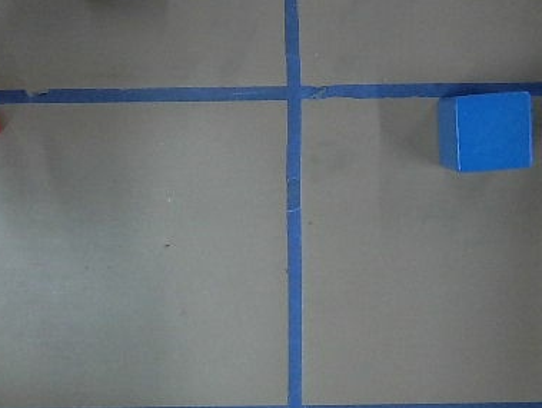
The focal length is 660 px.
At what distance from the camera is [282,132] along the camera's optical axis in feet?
1.573

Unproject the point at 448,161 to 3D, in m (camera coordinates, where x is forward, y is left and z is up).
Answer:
(0.456, -0.123, 0.030)

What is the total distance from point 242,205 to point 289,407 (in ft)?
0.525

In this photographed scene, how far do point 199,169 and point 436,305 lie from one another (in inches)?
8.04

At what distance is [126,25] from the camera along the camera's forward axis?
47.2 centimetres

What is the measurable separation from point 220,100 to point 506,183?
217 mm

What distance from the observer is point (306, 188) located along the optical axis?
0.484 meters

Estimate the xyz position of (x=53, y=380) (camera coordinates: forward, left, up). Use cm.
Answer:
(50.6, 16.5, -13.4)

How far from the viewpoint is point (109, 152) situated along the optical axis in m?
0.483

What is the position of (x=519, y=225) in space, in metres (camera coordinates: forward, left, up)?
(0.485, -0.184, -0.016)

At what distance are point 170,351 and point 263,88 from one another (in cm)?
20.9

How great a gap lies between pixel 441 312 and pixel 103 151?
277 millimetres

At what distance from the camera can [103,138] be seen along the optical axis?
48.2 cm

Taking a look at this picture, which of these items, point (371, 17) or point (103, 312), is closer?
point (371, 17)

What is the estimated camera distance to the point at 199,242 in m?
0.491

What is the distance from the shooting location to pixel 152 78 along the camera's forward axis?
47.6 cm

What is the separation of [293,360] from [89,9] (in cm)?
29.6

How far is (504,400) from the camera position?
19.78 inches

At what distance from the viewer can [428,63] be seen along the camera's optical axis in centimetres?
47.1

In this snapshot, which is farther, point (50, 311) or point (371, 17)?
point (50, 311)
